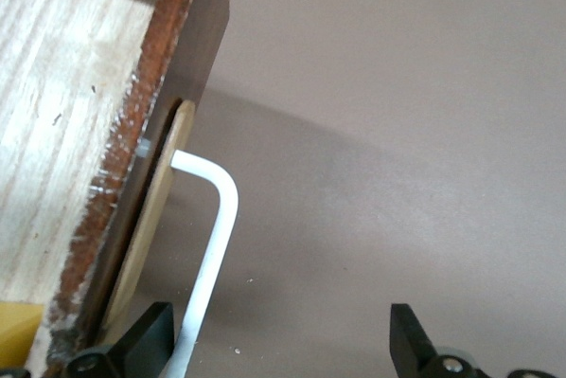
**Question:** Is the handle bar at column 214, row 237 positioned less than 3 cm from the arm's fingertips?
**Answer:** No.

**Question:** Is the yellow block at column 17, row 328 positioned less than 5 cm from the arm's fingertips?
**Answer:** No.

